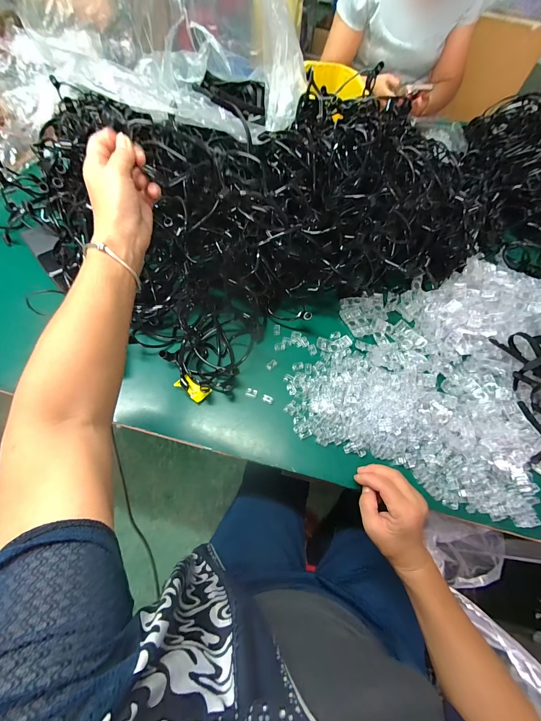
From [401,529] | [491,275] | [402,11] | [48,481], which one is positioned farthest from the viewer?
[402,11]

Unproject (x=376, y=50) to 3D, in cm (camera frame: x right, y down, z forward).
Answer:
(34.1, -99.6, 94.5)

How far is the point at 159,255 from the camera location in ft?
1.49

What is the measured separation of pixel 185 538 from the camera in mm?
904

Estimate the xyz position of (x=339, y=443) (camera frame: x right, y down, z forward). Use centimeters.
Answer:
(9.9, 11.9, 40.4)

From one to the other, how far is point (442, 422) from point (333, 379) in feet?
0.54

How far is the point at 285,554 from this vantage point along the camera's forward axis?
46.9 cm

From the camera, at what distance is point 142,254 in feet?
1.04

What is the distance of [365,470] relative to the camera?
369 mm

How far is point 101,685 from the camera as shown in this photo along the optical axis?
0.13 metres

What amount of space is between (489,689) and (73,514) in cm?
42.8

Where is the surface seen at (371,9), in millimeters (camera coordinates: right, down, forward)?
(304, -1053, 888)

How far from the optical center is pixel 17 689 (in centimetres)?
11.9

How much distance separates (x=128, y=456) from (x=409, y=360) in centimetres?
98.8

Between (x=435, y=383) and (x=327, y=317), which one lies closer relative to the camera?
(x=435, y=383)

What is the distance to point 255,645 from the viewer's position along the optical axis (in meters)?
0.22

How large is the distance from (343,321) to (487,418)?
26.3 cm

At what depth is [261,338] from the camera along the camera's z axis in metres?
0.49

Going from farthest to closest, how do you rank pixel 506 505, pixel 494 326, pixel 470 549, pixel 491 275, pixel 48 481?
pixel 470 549
pixel 491 275
pixel 494 326
pixel 506 505
pixel 48 481

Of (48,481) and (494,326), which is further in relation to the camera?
(494,326)

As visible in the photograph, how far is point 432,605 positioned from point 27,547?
15.62 inches

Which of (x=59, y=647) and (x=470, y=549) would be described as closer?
(x=59, y=647)

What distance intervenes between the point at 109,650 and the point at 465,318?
58.8cm
